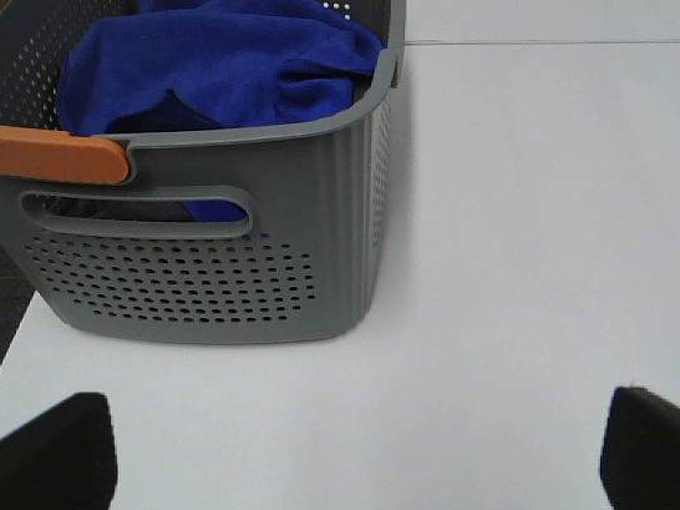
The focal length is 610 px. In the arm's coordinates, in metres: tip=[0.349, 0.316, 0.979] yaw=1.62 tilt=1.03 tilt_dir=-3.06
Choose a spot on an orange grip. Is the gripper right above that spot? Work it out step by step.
Orange grip: pixel (37, 155)
Where the gripper would land: below the picture
Offset right in the picture ~ -0.147 m
Offset up in the picture ~ 0.166 m
Picture right, in the arm's axes = (cos(yaw), sin(yaw)) = (cos(1.62), sin(1.62)) = (-0.049, 0.999)
Picture up, in the arm's axes = (-sin(yaw), cos(yaw)) = (-0.999, -0.049)
Move = offset right * picture right + offset up * picture up = -0.147 * (-0.049, 0.999) + 0.166 * (-0.999, -0.049) = (-0.159, -0.155) m
New position = tip + move = (0.349, 0.316) + (-0.159, -0.155) = (0.190, 0.161) m
Distance to move = sqrt((-0.159)**2 + (-0.155)**2) = 0.222 m
Lined up (within 0.02 m)? 0.222 >= 0.02, so no
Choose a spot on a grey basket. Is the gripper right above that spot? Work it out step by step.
Grey basket: pixel (213, 267)
Where the gripper would land: below the picture
Offset right in the picture ~ -0.087 m
Offset up in the picture ~ 0.171 m
Picture right, in the arm's axes = (cos(yaw), sin(yaw)) = (cos(1.62), sin(1.62)) = (-0.049, 0.999)
Picture up, in the arm's axes = (-sin(yaw), cos(yaw)) = (-0.999, -0.049)
Move = offset right * picture right + offset up * picture up = -0.087 * (-0.049, 0.999) + 0.171 * (-0.999, -0.049) = (-0.167, -0.095) m
New position = tip + move = (0.349, 0.316) + (-0.167, -0.095) = (0.182, 0.221) m
Distance to move = sqrt((-0.167)**2 + (-0.095)**2) = 0.192 m
Lined up (within 0.02 m)? 0.192 >= 0.02, so no
